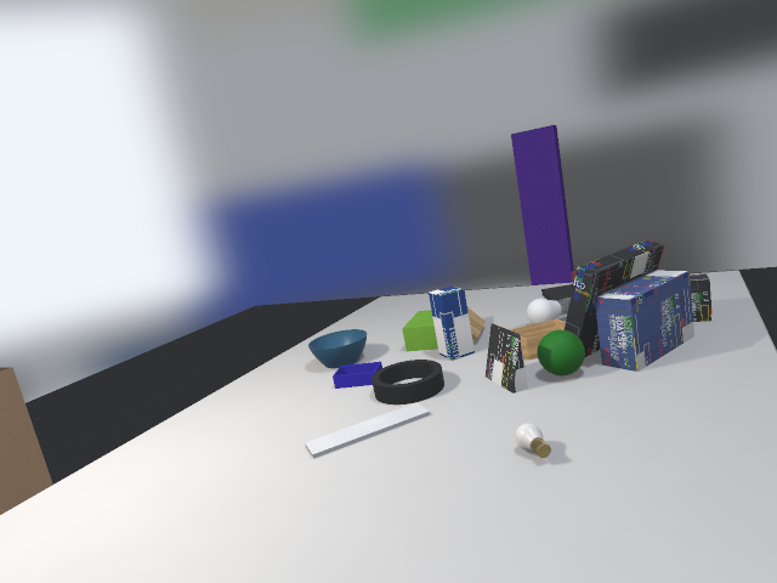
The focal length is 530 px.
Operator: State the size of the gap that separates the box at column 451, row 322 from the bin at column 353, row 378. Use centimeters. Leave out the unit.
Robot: 9.6
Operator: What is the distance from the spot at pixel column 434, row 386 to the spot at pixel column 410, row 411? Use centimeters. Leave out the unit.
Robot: 5.7
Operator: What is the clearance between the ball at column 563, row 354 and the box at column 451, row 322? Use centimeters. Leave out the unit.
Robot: 13.5
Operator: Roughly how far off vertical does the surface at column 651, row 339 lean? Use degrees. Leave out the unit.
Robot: 0
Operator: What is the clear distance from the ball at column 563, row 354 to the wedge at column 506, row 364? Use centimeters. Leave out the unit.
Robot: 2.8
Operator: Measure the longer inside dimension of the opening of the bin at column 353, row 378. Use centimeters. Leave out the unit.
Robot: 6.0
